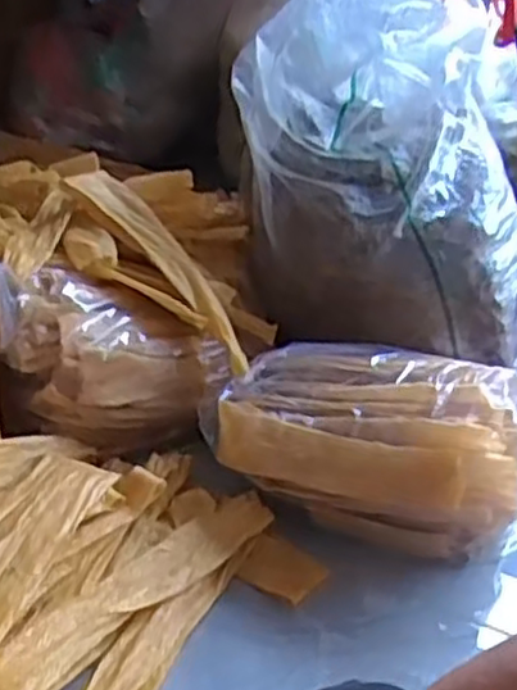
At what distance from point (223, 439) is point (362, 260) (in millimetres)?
305

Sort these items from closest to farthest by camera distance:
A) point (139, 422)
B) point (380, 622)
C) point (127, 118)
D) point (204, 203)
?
point (380, 622)
point (139, 422)
point (204, 203)
point (127, 118)

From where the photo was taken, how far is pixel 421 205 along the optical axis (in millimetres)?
1154

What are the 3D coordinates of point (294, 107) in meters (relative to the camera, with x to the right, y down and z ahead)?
(0.051, -0.326, 1.247)

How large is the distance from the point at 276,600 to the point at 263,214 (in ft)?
1.729

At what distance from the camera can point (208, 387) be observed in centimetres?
116.5

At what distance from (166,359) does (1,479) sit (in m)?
0.251

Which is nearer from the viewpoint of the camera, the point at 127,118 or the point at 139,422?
the point at 139,422

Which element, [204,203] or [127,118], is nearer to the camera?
[204,203]

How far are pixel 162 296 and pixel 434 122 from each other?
458 millimetres

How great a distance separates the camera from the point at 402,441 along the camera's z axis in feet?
3.274

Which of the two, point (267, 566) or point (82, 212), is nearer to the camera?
point (267, 566)

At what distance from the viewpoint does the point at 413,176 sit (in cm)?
119.8

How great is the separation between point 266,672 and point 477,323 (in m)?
0.564

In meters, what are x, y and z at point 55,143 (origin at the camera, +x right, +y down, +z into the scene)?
(-0.422, -0.419, 1.918)

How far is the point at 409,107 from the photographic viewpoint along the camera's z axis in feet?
3.985

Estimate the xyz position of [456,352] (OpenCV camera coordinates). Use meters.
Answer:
(0.274, 0.010, 1.209)

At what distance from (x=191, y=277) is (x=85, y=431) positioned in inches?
9.49

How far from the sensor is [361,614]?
100.3 cm

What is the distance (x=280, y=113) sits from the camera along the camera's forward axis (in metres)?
1.257

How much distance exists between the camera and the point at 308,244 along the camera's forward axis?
1.191 m

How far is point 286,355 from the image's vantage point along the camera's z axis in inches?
45.09

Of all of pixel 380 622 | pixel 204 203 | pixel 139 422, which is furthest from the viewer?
pixel 204 203
